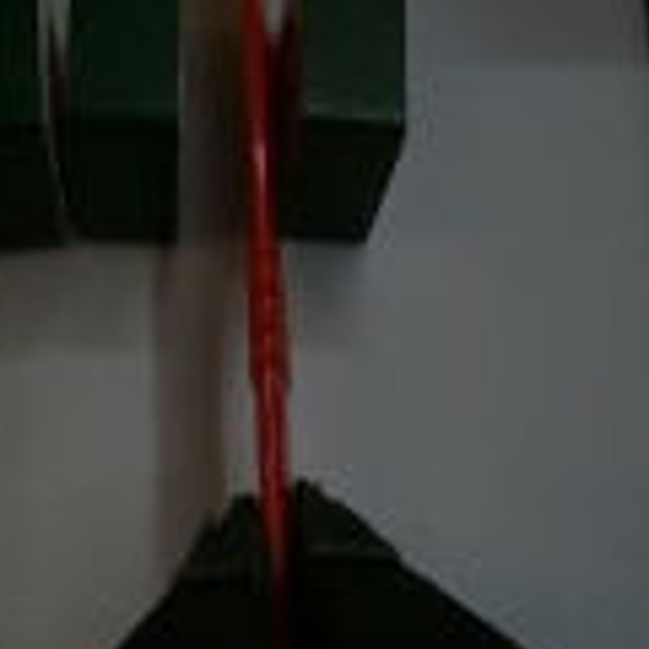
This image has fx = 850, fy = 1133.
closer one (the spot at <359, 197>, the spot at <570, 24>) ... The spot at <359, 197>.
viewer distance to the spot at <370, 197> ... 16cm.
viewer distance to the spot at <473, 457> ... 17cm.
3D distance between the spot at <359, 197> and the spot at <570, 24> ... 7cm.
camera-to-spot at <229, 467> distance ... 16cm.
